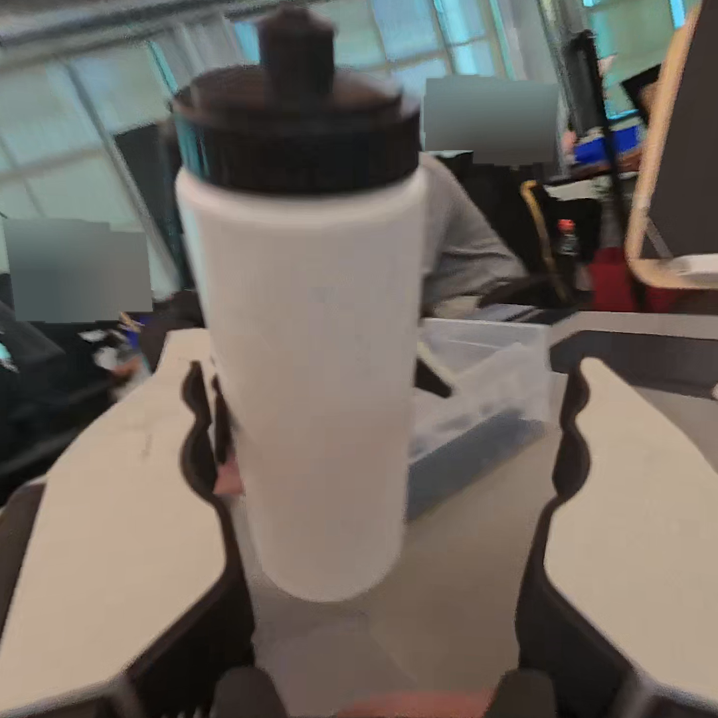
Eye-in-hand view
Which is farther away in this picture, the spot at pixel (171,60) or the spot at pixel (186,175)? The spot at pixel (171,60)
what is distance of the spot at pixel (124,49) to the camera
Write numbers in words. Four hundred ninety-four centimetres
Which is farther out, the spot at pixel (46,153) or the spot at pixel (514,206)? The spot at pixel (46,153)
I'm checking: the spot at pixel (355,546) further than 10 centimetres from the camera? (yes/no) Yes
What's the z-distance of the spot at pixel (67,188) from the camera? Write numbers in words. Four hundred ninety-one centimetres
